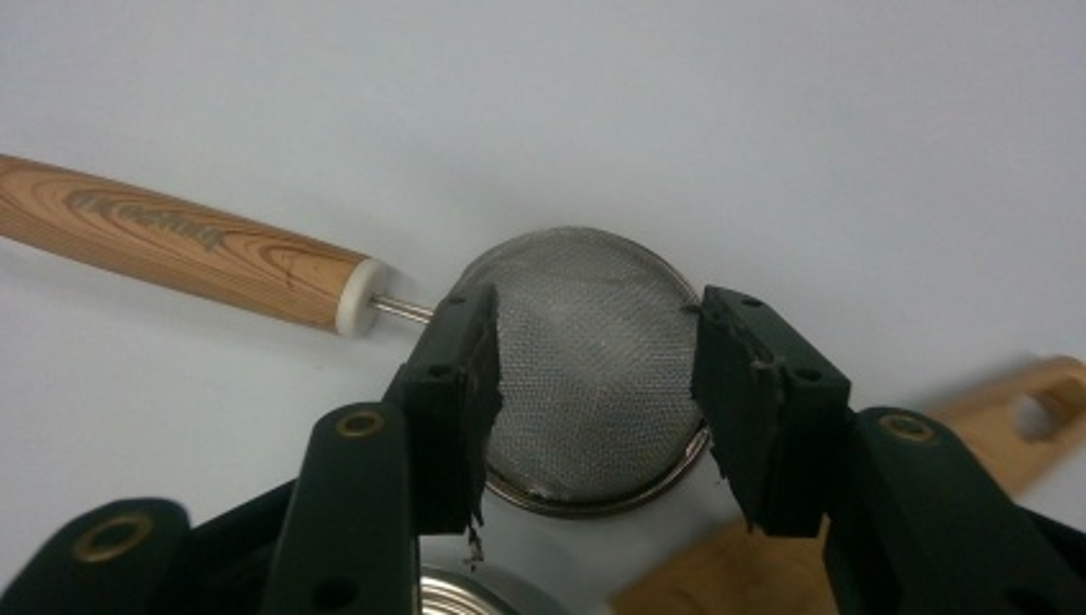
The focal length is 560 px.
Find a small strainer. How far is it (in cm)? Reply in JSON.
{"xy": [598, 436], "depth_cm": 11.4}
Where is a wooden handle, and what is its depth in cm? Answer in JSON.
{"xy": [749, 557], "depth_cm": 10.4}
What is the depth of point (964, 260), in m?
0.146
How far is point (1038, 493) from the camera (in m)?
0.125
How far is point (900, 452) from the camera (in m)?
0.064
